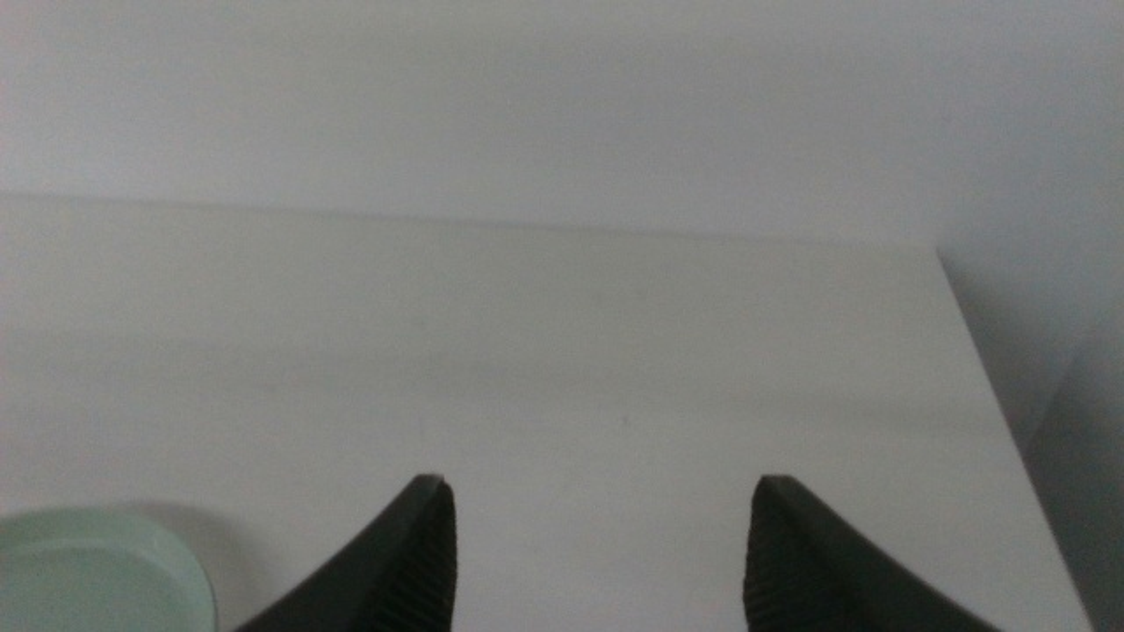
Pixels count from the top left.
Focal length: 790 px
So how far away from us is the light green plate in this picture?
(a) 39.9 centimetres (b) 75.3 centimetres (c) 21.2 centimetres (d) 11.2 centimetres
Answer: a
